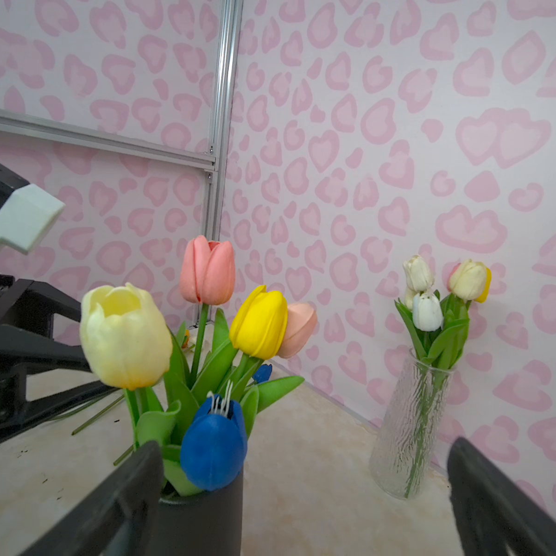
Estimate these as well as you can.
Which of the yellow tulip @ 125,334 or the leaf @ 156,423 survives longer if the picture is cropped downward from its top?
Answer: The leaf.
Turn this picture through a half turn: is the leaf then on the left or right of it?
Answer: Right.
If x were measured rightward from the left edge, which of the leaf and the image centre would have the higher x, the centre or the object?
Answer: The centre.
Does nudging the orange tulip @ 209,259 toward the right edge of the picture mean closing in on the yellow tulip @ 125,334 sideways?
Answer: No.
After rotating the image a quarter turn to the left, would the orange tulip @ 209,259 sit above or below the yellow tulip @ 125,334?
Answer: Above.
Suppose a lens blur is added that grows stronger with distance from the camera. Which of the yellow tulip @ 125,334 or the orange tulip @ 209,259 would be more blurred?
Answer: The orange tulip.
